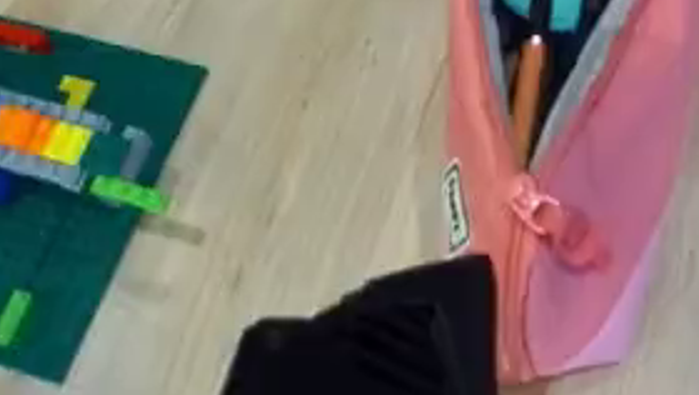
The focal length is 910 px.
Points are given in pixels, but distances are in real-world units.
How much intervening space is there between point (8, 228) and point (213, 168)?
3.77 inches

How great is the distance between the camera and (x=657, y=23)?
33.9 cm

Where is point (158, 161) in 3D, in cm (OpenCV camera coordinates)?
(-8.8, -1.7, 44.8)

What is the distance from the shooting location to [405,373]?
13.2 cm

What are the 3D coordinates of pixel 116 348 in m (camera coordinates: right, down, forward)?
(-0.100, 0.066, 0.418)

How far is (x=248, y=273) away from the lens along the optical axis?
1.372 feet

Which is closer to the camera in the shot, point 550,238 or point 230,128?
point 550,238

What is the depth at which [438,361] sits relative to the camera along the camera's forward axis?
0.133 metres

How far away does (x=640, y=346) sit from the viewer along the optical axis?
368 mm

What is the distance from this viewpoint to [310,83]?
0.449 meters

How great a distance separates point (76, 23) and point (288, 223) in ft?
0.533

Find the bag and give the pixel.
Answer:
(590,183)

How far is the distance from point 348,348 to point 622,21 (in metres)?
0.235

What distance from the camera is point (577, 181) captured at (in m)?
0.310

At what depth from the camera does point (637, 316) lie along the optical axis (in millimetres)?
365

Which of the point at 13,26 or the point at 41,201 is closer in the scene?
the point at 41,201

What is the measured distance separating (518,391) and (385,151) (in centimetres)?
12.7

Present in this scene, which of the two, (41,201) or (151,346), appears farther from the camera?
(41,201)
